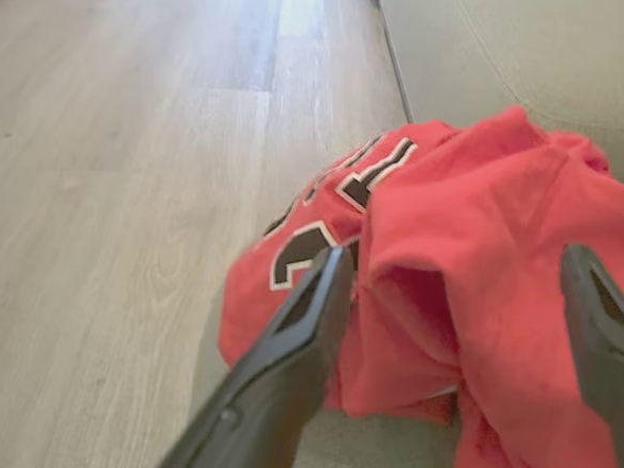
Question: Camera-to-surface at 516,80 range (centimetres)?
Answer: 56.3

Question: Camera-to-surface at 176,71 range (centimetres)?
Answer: 124.3

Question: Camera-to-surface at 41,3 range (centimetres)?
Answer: 145.5

